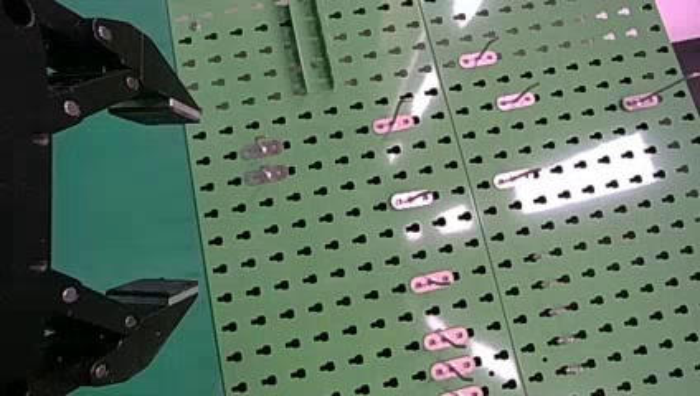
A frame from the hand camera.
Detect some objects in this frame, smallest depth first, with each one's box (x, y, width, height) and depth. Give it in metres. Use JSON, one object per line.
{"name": "pink hook plate", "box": [431, 356, 46, 25], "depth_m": 0.644}
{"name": "pink hook plate", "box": [424, 327, 45, 24], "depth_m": 0.653}
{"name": "pink hook plate", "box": [411, 271, 43, 23], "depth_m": 0.667}
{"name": "grey hook plate", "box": [244, 165, 45, 21], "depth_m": 0.685}
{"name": "green metal pegboard", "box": [170, 0, 530, 396], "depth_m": 0.692}
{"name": "pink hook plate", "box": [373, 116, 41, 19], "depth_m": 0.717}
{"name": "pink hook plate", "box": [459, 51, 41, 18], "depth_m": 0.746}

